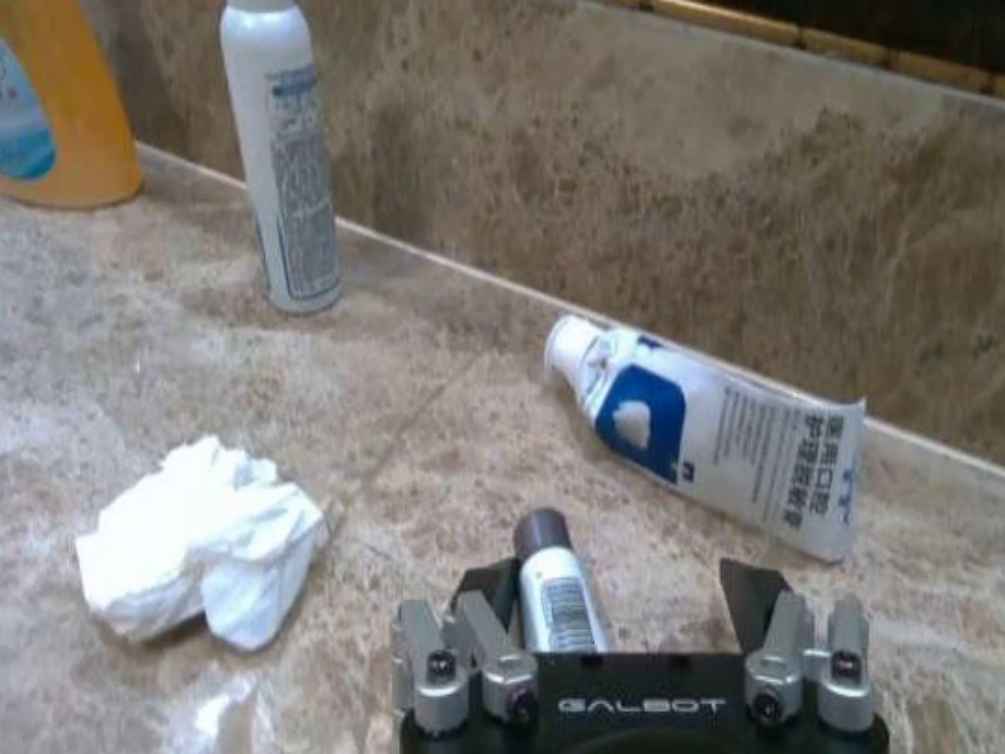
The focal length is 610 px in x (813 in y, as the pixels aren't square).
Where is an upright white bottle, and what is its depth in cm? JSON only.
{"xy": [285, 136], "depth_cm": 28.1}
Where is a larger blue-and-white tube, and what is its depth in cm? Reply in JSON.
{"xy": [706, 433], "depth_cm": 23.9}
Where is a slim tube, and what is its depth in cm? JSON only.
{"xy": [554, 589], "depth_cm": 19.1}
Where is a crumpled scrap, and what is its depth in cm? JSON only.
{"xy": [197, 543], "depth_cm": 19.6}
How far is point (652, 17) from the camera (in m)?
0.270
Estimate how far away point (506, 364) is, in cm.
30.8
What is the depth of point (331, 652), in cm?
19.8
